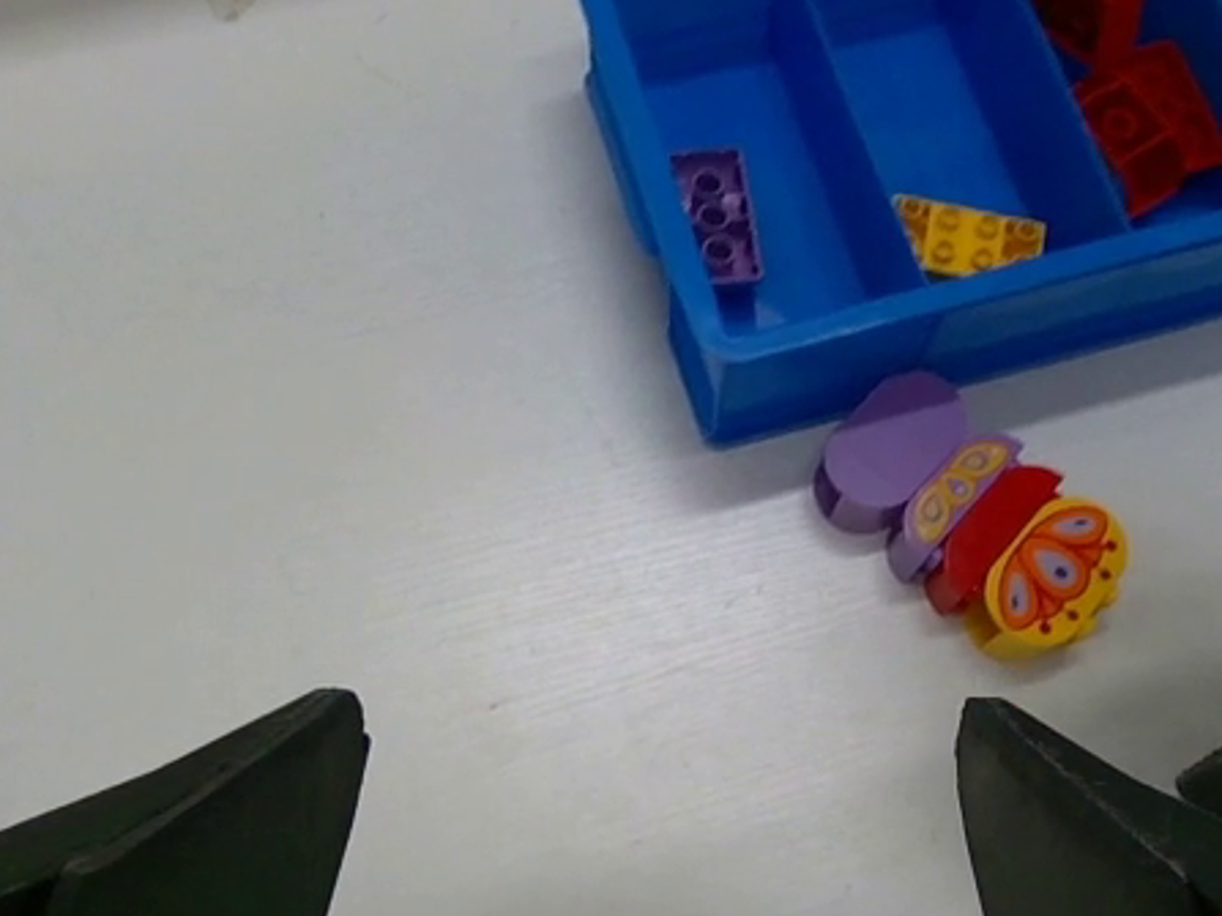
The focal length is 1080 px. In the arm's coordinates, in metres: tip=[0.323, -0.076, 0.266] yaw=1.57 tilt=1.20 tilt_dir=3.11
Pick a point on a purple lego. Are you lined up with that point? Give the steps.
Purple lego: pixel (709, 176)
Going straight down, the gripper lands at: (635, 858)
Offset right in the picture ~ 0.026 m
Offset up in the picture ~ 0.271 m
Picture right, in the arm's axes = (cos(yaw), sin(yaw)) = (cos(1.57), sin(1.57)) = (0.001, 1.000)
Picture up, in the arm's axes = (-sin(yaw), cos(yaw)) = (-1.000, 0.001)
Move = offset right * picture right + offset up * picture up = 0.026 * (0.001, 1.000) + 0.271 * (-1.000, 0.001) = (-0.271, 0.026) m
Goal = tip + move = (0.323, -0.076) + (-0.271, 0.026) = (0.052, -0.050) m
Length of the move = sqrt((-0.271)**2 + 0.026**2) = 0.272 m
Lined up (within 0.02 m)? 0.272 >= 0.02, so no
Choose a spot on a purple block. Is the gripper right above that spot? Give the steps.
Purple block: pixel (906, 430)
Going straight down, the gripper lands at: (635, 858)
Offset right in the picture ~ 0.100 m
Offset up in the picture ~ 0.157 m
Picture right, in the arm's axes = (cos(yaw), sin(yaw)) = (cos(1.57), sin(1.57)) = (0.001, 1.000)
Picture up, in the arm's axes = (-sin(yaw), cos(yaw)) = (-1.000, 0.001)
Move = offset right * picture right + offset up * picture up = 0.100 * (0.001, 1.000) + 0.157 * (-1.000, 0.001) = (-0.157, 0.100) m
Goal = tip + move = (0.323, -0.076) + (-0.157, 0.100) = (0.166, 0.024) m
Length of the move = sqrt((-0.157)**2 + 0.100**2) = 0.186 m
Lined up (within 0.02 m)? 0.186 >= 0.02, so no
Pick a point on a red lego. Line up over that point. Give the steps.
Red lego: pixel (1135, 138)
Going straight down, the gripper lands at: (635, 858)
Offset right in the picture ~ 0.200 m
Offset up in the picture ~ 0.285 m
Picture right, in the arm's axes = (cos(yaw), sin(yaw)) = (cos(1.57), sin(1.57)) = (0.001, 1.000)
Picture up, in the arm's axes = (-sin(yaw), cos(yaw)) = (-1.000, 0.001)
Move = offset right * picture right + offset up * picture up = 0.200 * (0.001, 1.000) + 0.285 * (-1.000, 0.001) = (-0.285, 0.200) m
Goal = tip + move = (0.323, -0.076) + (-0.285, 0.200) = (0.038, 0.124) m
Length of the move = sqrt((-0.285)**2 + 0.200**2) = 0.348 m
Already lined up (within 0.02 m)? 0.348 >= 0.02, so no
